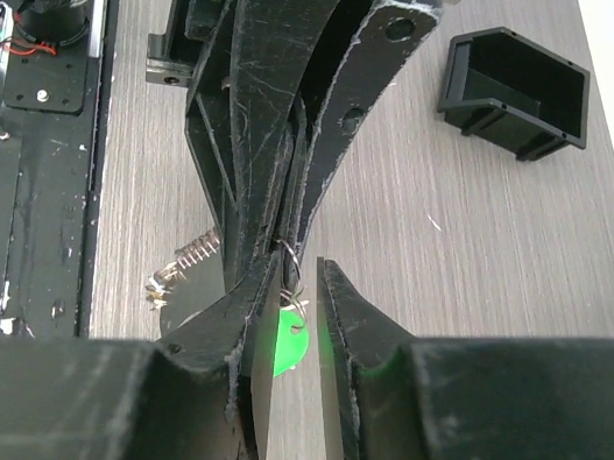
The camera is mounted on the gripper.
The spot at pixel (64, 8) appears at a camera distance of 15.9 inches.
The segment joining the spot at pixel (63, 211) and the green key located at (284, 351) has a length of 13.8 inches.
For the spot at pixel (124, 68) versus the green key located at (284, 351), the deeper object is the spot at pixel (124, 68).
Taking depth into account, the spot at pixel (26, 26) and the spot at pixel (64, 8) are 1.9 inches apart.
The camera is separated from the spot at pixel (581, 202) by 24.8 inches.
